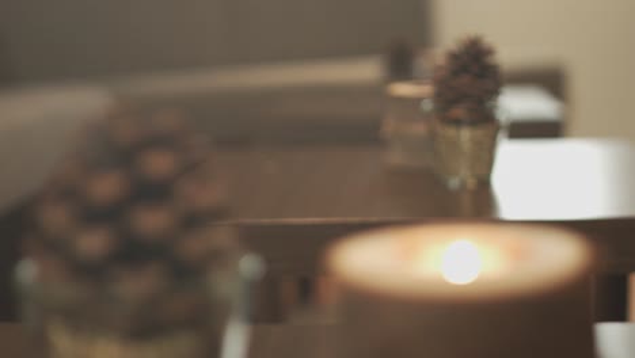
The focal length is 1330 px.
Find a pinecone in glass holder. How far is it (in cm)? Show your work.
Pixel: (466, 114)
Endpoints: (462, 186), (471, 37)
Size in the image = sqrt((471 - 462)**2 + (186 - 37)**2) = 149 px
True size ~ 12.5 cm
Depth = focal length * true size / size in the image = 1330 * 12.5 / 149 = 111.6 cm
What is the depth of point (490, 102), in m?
1.12
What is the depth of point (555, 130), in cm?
150.1
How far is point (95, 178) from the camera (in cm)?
65.6
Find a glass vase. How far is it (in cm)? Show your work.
Pixel: (466, 152)
Endpoints: (448, 186), (482, 122)
Size in the image = sqrt((482 - 448)**2 + (186 - 122)**2) = 72 px
True size ~ 6.1 cm
Depth = focal length * true size / size in the image = 1330 * 6.1 / 72 = 112.7 cm
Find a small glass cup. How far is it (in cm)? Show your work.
Pixel: (409, 124)
Endpoints: (407, 166), (409, 80)
Size in the image = sqrt((409 - 407)**2 + (166 - 80)**2) = 86 px
True size ~ 7.8 cm
Depth = focal length * true size / size in the image = 1330 * 7.8 / 86 = 120.6 cm
